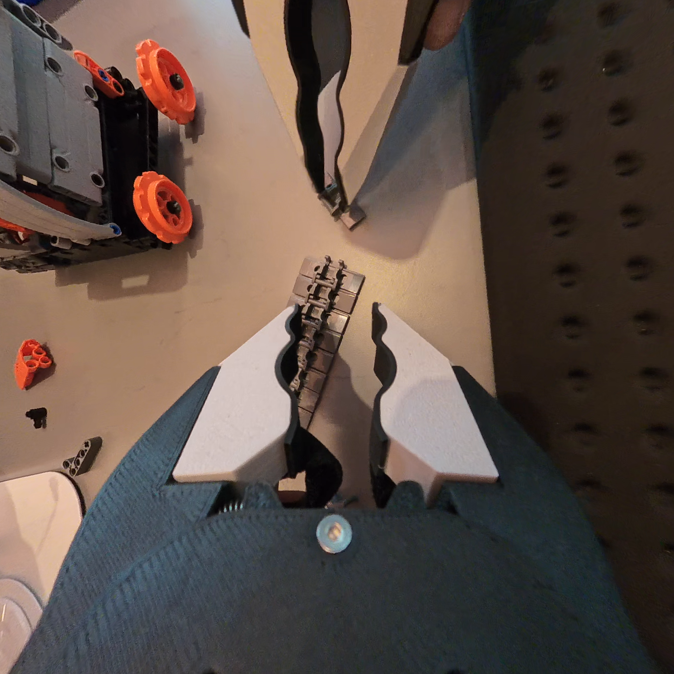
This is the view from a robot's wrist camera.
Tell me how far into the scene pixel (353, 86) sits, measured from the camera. 106 mm
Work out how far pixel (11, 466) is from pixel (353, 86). 359 mm
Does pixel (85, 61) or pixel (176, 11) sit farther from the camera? pixel (176, 11)
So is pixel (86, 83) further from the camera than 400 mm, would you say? no
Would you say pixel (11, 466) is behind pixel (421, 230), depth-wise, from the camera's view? yes
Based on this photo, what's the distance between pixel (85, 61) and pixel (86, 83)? 14 mm
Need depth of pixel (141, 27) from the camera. 216 mm
